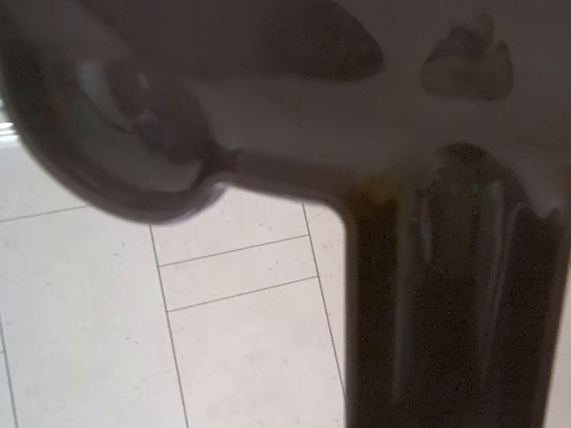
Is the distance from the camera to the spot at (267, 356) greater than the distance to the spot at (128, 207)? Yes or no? yes
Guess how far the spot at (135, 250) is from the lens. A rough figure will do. Maybe 47 cm.
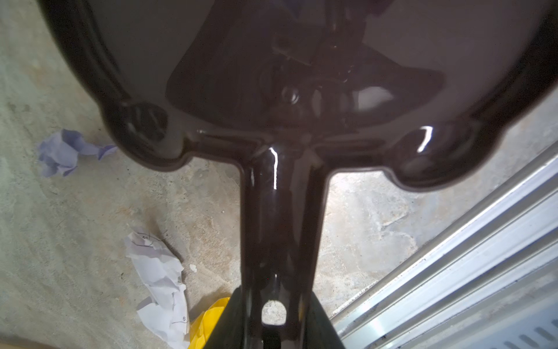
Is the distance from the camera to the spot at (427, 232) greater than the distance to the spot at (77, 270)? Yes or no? no
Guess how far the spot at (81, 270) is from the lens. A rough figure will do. Maybe 21 cm.
